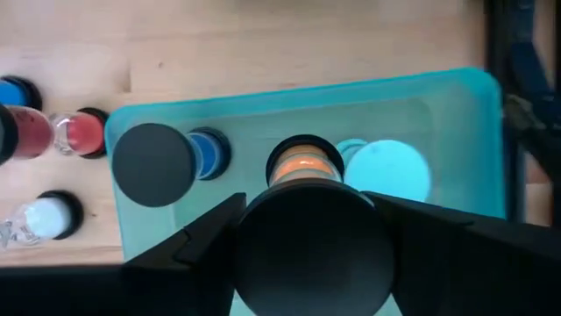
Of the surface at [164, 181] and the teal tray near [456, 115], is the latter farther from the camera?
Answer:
Yes
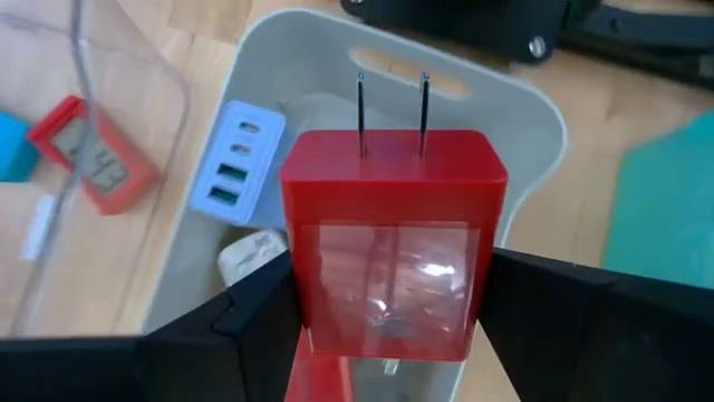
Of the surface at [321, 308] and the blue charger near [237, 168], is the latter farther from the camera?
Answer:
Yes
